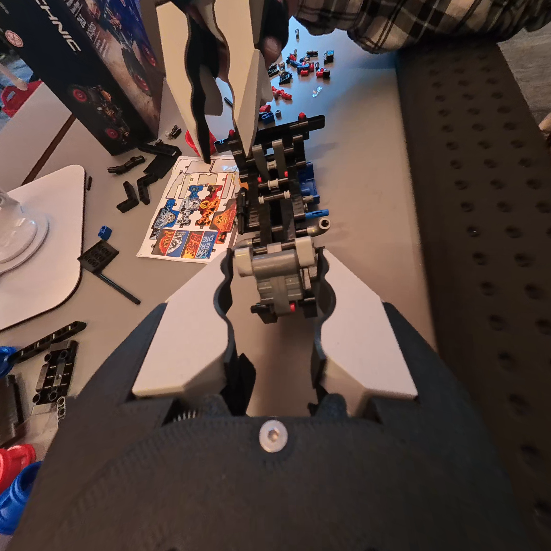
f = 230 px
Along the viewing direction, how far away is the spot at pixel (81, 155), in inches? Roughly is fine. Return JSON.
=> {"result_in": 14}
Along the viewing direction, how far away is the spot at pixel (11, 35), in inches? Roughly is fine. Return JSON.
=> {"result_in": 8}
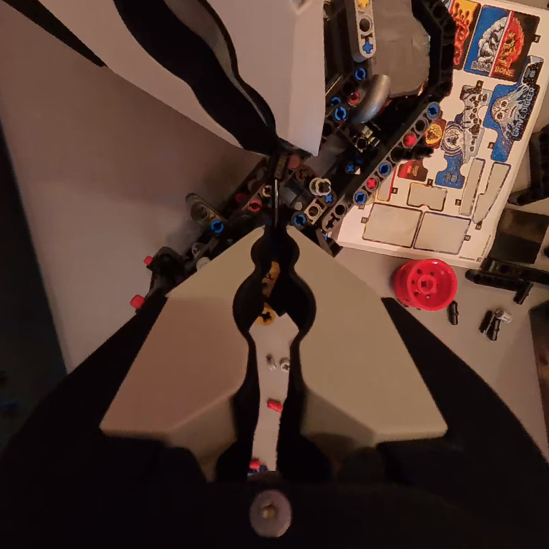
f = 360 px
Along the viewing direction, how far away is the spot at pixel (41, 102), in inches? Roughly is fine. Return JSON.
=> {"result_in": 7}
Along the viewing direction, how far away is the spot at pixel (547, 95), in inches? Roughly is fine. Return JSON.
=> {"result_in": 8}
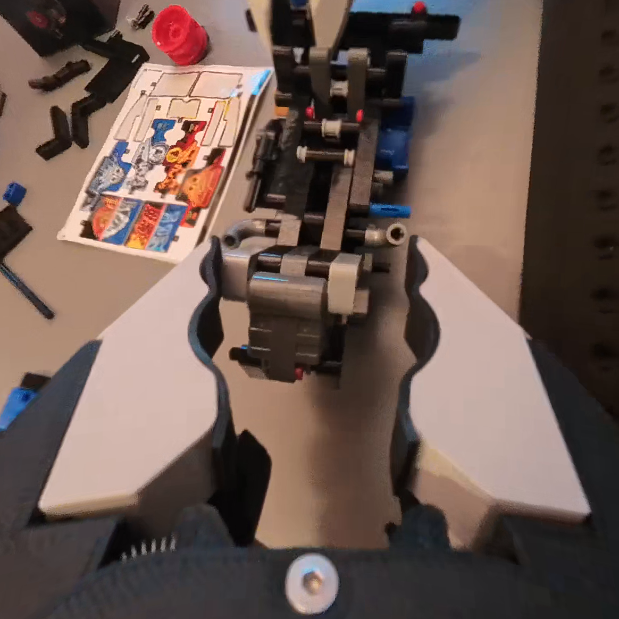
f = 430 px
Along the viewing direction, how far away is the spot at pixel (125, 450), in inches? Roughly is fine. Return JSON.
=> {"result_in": 3}
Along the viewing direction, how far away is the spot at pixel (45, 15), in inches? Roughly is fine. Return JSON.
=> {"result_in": 12}
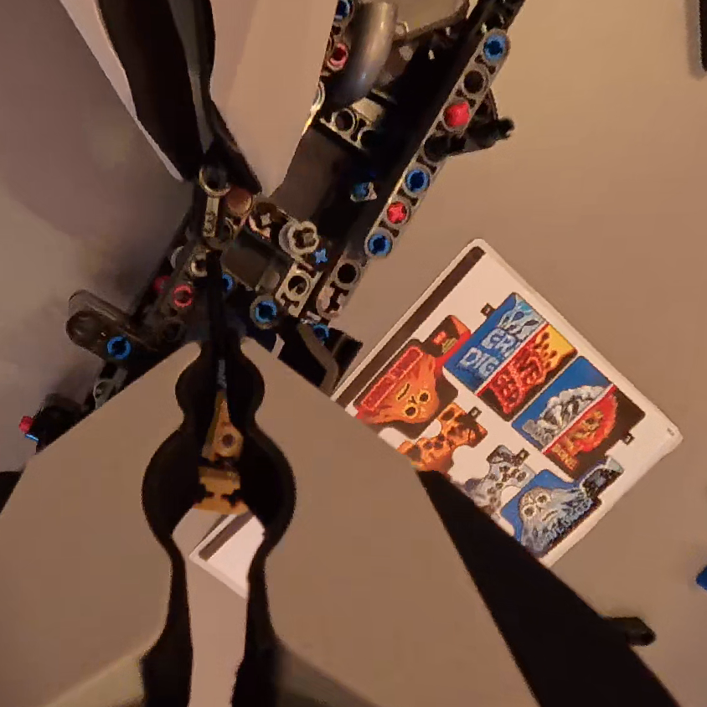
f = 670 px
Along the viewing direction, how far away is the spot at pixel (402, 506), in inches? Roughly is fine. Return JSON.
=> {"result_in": 4}
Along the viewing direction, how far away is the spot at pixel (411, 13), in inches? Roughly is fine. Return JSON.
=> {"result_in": 6}
